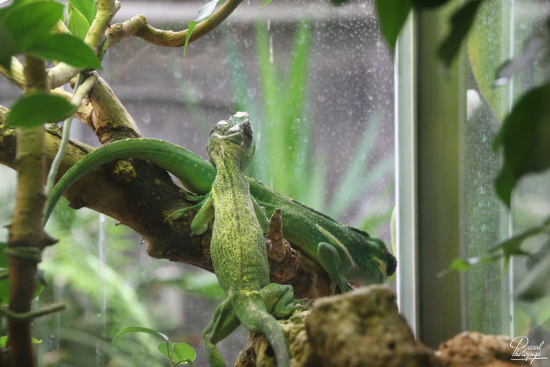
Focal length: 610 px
[request] Which of these two is further from the camera: the plant stem located at (67, 131), the porous rock located at (477, 351)? Answer in JSON.
[reply] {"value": "plant stem"}
[request] Estimate depth: the green leaf located at (66, 51). Answer in cm. A rough figure will do. Answer in JSON.
[reply] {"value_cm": 41}
[request] Next, the distance between the green leaf located at (66, 51) and the plant stem located at (67, 131). Answer in cm. A rough figure will do. Answer in JSON.
[reply] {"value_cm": 13}
